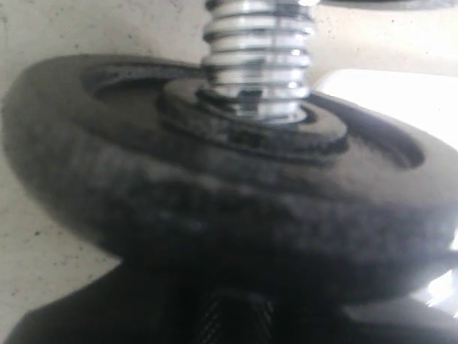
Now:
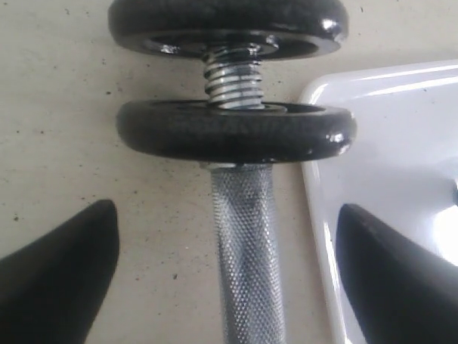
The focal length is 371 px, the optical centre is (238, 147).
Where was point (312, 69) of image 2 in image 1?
[330, 53]
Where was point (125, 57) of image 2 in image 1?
out of view
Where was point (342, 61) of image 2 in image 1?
[368, 51]
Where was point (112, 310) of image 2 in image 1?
out of view
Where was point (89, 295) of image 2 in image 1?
on the gripper
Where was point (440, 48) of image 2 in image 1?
out of view
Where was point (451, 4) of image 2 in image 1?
out of view
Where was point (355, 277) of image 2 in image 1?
on the gripper
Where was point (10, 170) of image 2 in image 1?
out of view
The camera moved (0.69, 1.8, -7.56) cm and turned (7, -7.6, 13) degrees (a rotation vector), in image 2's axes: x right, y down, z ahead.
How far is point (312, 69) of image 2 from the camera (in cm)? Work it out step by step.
Same point in image 1: (330, 53)
Lens distortion: small
With the camera's turn undone = (330, 53) rotated by (-7, 7.6, -13) degrees = (362, 73)
Parallax in x = 362 - 312 = 50 px
Pixels from centre = 362 - 238 = 124 px
Depth = (focal length * move right - pixels from centre * move ahead) / parallax = (371 * 0.69 - 124 * (-7.56)) / 50 = (255.99 - (-937.44)) / 50 = 1193.43 / 50 = 23.9 cm
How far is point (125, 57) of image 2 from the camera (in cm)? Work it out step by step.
Same point in image 1: out of view, so can't triangulate
Depth ≈ 17.6 cm
